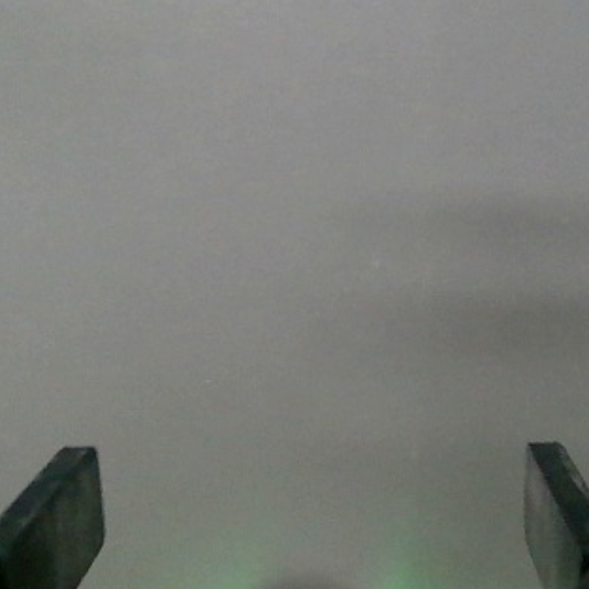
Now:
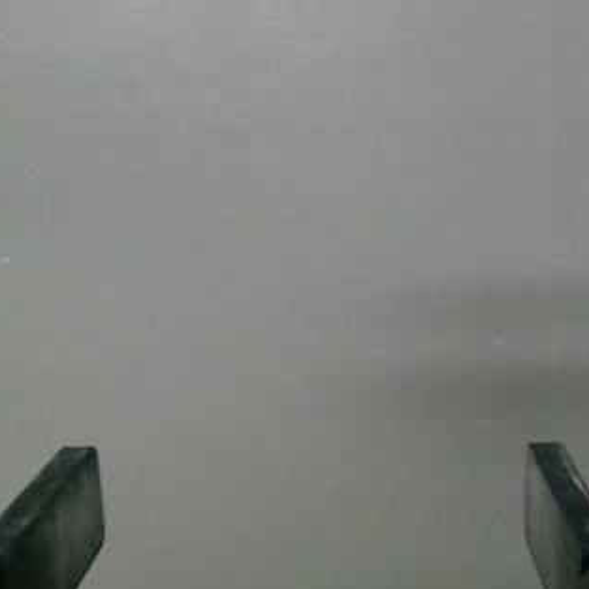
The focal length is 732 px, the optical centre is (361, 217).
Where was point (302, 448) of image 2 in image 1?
[185, 347]
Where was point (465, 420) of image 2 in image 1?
[340, 331]
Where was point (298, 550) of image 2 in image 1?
[179, 438]
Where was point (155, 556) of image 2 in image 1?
[47, 435]
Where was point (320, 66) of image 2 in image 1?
out of view
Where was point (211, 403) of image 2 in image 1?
[101, 299]
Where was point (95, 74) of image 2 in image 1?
out of view
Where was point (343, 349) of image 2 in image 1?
[227, 257]
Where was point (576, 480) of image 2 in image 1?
on the gripper
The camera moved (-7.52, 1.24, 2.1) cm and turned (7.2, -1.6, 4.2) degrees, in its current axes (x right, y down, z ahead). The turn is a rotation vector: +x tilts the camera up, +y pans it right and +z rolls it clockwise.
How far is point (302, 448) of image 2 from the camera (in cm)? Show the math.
Match in image 1: (185, 347)
Lens distortion: small
Corrected for the turn = (185, 347) rotated by (-7.2, 1.6, -4.2) degrees = (215, 456)
Shift in x = 215 - 302 = -87 px
Pixels from centre = 215 - 361 = -146 px
Depth = (focal length * move right - pixels from centre * move ahead) / shift = (732 * (-7.52) - (-146) * 2.1) / (-87) = (-5504.64 - (-306.6)) / (-87) = -5198.04 / (-87) = 59.7 cm
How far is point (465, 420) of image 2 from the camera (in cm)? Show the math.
Match in image 1: (340, 331)
Lens distortion: small
Corrected for the turn = (340, 331) rotated by (-7.2, 1.6, -4.2) degrees = (372, 428)
Shift in x = 372 - 465 = -93 px
Pixels from centre = 372 - 361 = 11 px
Depth = (focal length * move right - pixels from centre * move ahead) / shift = (732 * (-7.52) - 11 * 2.1) / (-93) = (-5504.64 - 23.1) / (-93) = -5527.74 / (-93) = 59.4 cm
